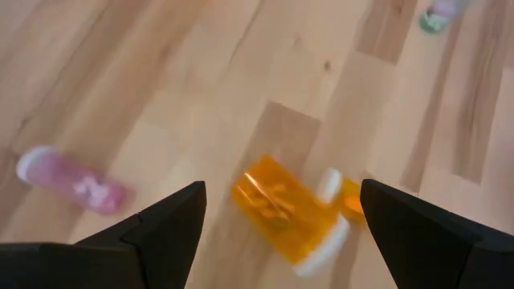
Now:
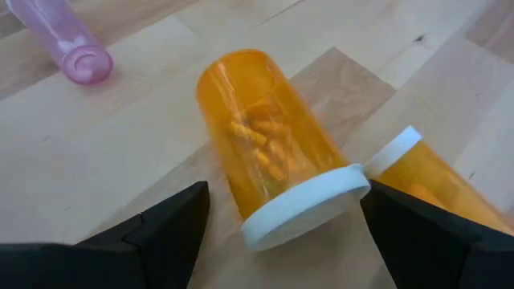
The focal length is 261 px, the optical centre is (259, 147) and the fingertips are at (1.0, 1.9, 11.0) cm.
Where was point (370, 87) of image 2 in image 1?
[303, 126]
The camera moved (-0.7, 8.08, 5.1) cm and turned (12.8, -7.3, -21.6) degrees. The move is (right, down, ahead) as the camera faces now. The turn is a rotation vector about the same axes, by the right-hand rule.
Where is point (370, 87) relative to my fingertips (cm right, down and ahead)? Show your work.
Match in image 1: (303, 126)
Lens distortion: small
With the camera's turn undone = (303, 126) rotated by (-12.8, 7.3, 21.6) degrees = (332, 209)
Parallax in y = 209 − 87 = 122 px
Pixels from centre = 209 − 147 = 62 px
Depth = (focal length × move down − pixels from centre × move ahead) ÷ parallax = (261 × 8.08 − 62 × 5.1) ÷ 122 = (2108.88 − 316.2) ÷ 122 = 1792.68 ÷ 122 = 14.7 cm
Right of the camera = (x − centre x) × depth ÷ focal length = (370 − 259) × 14.7 ÷ 261 = 6.3 cm
Down from the camera = (y − centre y) × depth ÷ focal length = (87 − 147) × 14.7 ÷ 261 = -3.4 cm
From the fingertips = (right, down, depth) − fingertips = (6.3, -3.4, 14.7) − (1.0, 1.9, 11.0) = (5.3, -5.3, 3.7) cm
Is that point where the fingertips would close? no
